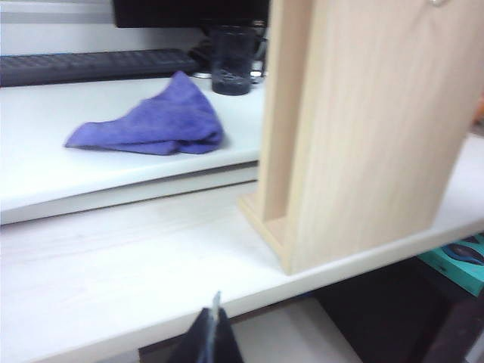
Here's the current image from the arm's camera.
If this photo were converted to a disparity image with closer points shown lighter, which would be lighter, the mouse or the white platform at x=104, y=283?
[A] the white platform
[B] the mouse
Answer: [A]
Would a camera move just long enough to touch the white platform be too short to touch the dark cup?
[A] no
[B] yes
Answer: [B]
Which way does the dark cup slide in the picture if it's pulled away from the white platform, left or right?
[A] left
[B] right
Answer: [B]
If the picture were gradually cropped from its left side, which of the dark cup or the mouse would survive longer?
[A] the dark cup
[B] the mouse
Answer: [B]
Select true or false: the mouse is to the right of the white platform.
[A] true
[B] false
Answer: [A]
